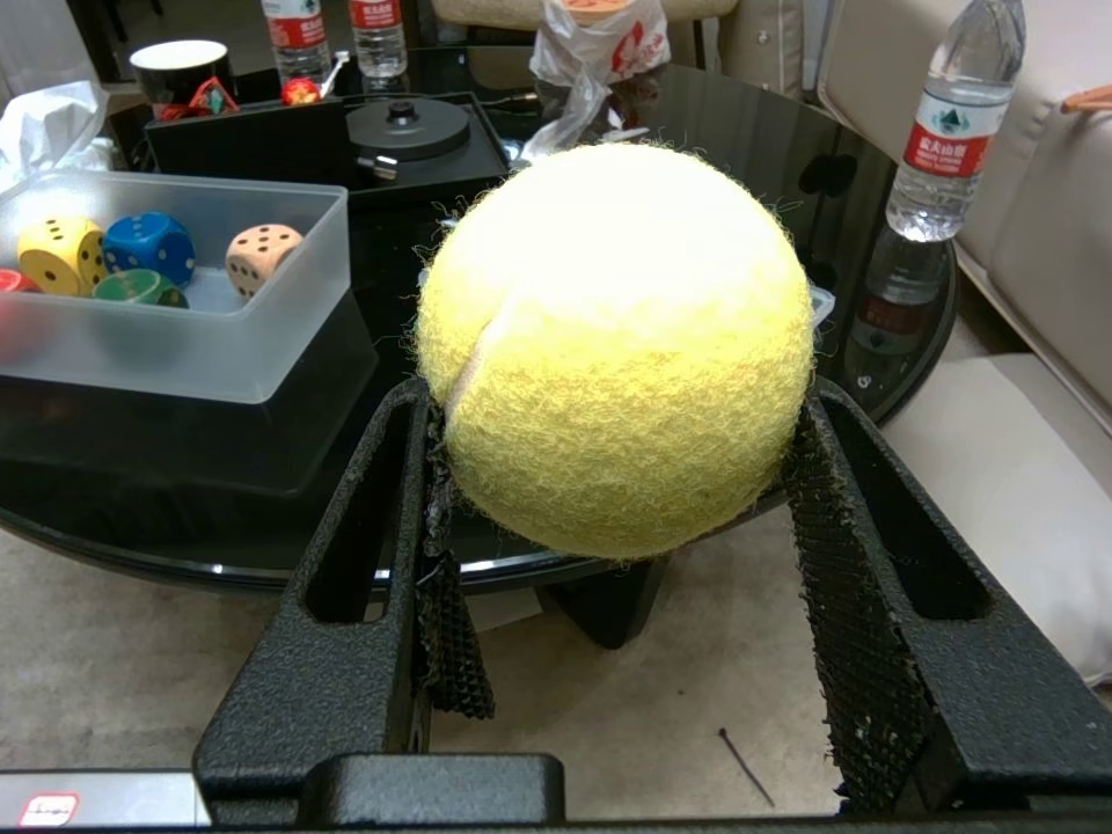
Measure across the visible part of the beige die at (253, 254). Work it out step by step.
True span ≈ 5.4 cm
Edge pixels: (231, 281), (279, 225)
Span in pixels = √((279 − 231)² + (281 − 225)²) = 74 px
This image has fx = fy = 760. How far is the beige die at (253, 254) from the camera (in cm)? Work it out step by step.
Distance from the camera = focal length × true span / span in pixels = 760 × 5.4 / 74 = 55.5 cm
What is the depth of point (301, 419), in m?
0.482
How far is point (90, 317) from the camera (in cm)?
45.7
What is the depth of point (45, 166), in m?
0.644
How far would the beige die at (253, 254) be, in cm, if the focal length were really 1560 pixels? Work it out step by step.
Distance from the camera = focal length × true span / span in pixels = 1560 × 5.4 / 74 = 113.8 cm
